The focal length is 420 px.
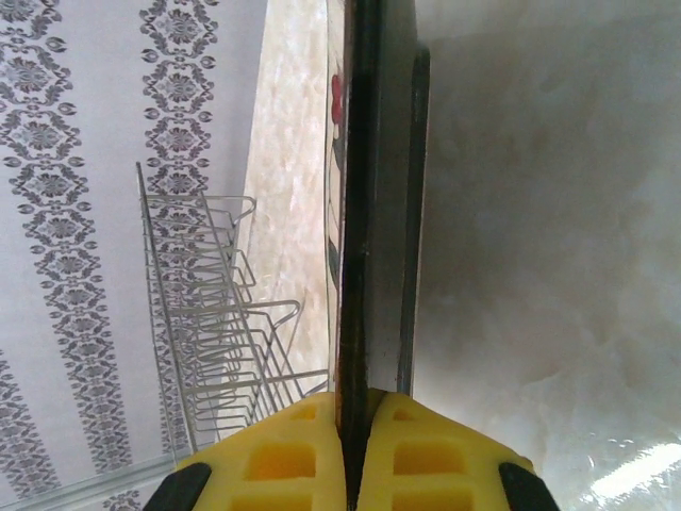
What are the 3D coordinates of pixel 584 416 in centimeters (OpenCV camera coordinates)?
(9.3, 6.0, 15.8)

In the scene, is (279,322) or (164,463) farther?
(164,463)

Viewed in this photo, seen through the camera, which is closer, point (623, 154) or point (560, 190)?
point (623, 154)

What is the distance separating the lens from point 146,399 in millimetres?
788

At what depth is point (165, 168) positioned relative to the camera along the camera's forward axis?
494 mm

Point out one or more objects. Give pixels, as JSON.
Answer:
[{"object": "rack", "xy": [214, 319]}]

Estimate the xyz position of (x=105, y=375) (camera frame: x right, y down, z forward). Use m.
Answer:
(-0.394, 0.193, 0.696)

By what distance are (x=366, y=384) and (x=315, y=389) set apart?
29.7 cm

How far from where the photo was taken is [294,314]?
0.404 meters

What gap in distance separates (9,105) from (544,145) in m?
0.461

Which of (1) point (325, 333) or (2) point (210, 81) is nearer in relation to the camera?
(1) point (325, 333)

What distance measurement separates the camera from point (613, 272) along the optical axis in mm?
143

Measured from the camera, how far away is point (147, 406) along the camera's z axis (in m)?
0.803

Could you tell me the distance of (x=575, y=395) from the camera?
161 mm

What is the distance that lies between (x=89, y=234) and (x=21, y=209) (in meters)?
0.074

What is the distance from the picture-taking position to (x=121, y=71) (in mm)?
406

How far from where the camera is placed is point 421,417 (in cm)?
7.9

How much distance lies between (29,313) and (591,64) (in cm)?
66.3
